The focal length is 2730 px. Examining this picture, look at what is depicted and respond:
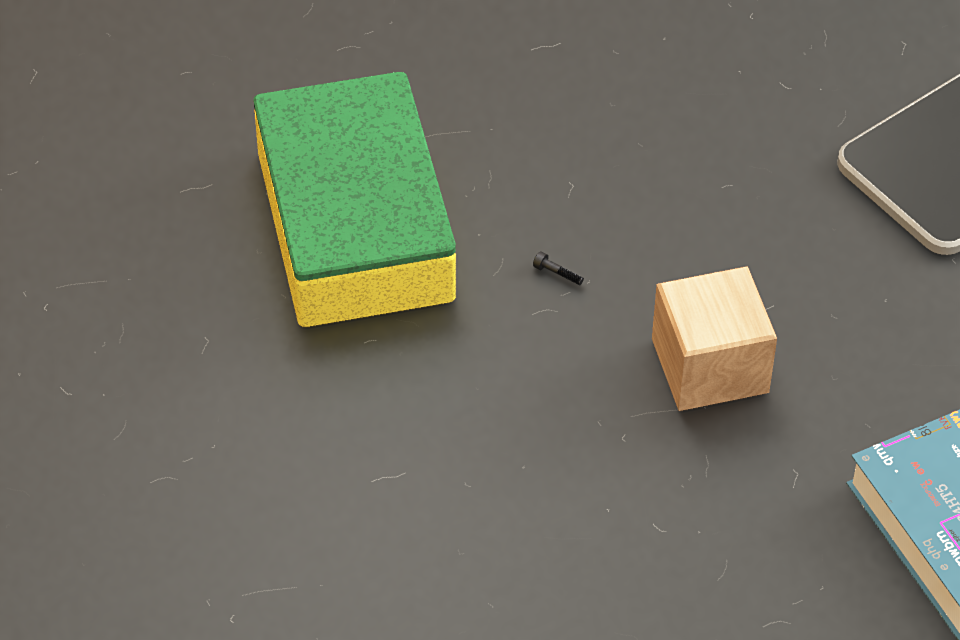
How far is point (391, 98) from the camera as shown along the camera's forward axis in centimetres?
120.0

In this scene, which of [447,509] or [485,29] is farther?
[485,29]

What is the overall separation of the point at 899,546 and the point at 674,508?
0.092m

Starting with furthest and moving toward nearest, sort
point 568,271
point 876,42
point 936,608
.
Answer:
point 876,42
point 568,271
point 936,608

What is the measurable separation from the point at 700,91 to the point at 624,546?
0.255m

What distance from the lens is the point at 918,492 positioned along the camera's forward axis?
1.092 m

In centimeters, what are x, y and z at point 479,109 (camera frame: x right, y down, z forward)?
(0.0, -9.6, 124.8)

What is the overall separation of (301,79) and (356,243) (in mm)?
139

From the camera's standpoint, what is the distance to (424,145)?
1.183m

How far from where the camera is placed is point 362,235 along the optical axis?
3.776 feet

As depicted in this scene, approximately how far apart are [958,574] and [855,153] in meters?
0.233

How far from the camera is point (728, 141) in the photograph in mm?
1237

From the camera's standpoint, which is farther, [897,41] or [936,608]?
[897,41]

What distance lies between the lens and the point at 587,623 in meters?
1.076

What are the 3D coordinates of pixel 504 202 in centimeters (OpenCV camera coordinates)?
(1.1, -5.2, 121.3)

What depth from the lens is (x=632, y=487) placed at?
1117 mm

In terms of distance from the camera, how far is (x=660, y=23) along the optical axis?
1.283 meters

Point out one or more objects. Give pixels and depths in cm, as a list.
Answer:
- sponge (354, 199): 116.4 cm
- cube (713, 338): 111.5 cm
